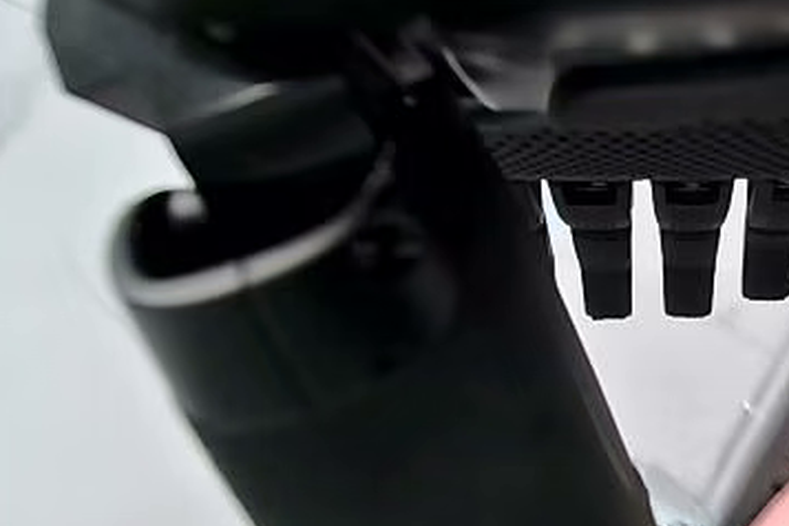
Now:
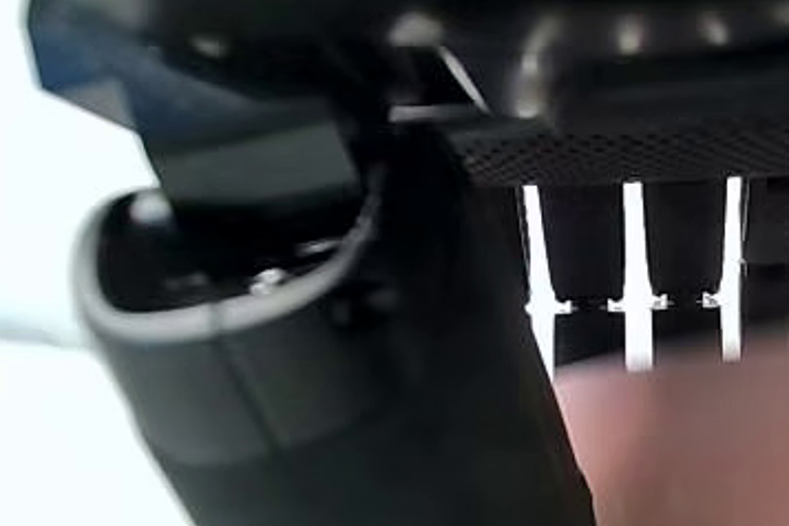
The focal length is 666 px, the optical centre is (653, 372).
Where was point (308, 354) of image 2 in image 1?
on the gripper
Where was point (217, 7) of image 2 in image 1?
on the gripper
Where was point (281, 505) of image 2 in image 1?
on the gripper
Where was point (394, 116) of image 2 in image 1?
on the gripper
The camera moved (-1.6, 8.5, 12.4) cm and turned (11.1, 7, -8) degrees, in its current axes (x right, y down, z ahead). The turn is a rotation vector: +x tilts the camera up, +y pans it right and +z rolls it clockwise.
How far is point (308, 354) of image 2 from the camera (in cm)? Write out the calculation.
Match in image 1: it moves with the camera, so can't triangulate
Depth ≈ 4.5 cm
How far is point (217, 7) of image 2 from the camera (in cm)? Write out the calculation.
Match in image 1: it moves with the camera, so can't triangulate
Depth ≈ 4.3 cm
